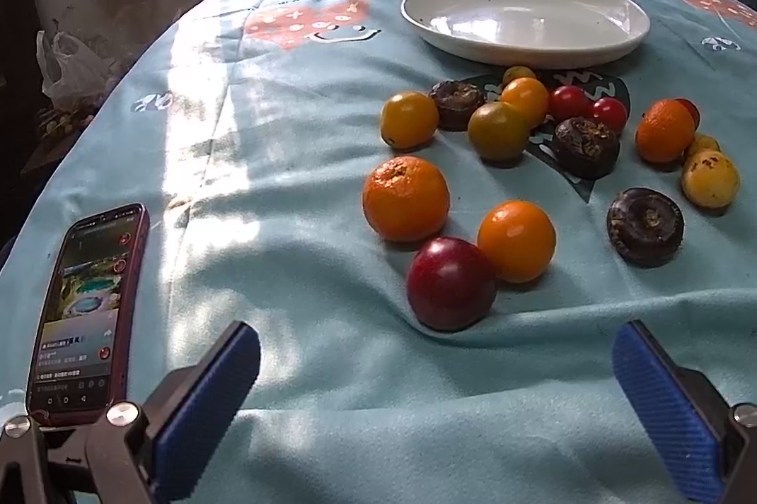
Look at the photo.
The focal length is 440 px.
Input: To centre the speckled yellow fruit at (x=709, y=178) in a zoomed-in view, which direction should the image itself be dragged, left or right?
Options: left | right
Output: left
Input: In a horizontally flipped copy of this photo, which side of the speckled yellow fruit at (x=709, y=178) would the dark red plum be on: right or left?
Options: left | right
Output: right
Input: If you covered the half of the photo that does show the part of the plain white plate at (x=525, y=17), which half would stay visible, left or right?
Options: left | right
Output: left
